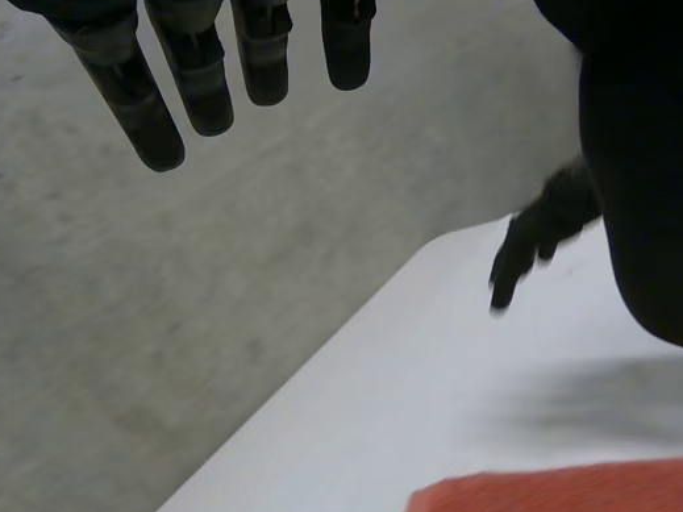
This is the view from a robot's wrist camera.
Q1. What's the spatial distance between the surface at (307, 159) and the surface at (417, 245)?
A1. Roughly 28.0cm in a straight line.

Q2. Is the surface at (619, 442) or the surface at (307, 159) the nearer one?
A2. The surface at (619, 442).

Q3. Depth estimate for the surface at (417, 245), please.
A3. 100.4cm from the camera.

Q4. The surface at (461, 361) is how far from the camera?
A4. It's about 54.4cm away.

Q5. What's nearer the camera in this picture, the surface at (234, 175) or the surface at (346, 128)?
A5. The surface at (234, 175) is nearer.

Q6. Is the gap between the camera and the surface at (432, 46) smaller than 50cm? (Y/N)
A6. N

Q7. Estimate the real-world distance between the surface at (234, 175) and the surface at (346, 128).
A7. Straight line: 25.5cm.

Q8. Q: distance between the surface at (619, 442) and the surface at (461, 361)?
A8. It comes to 21.4cm.

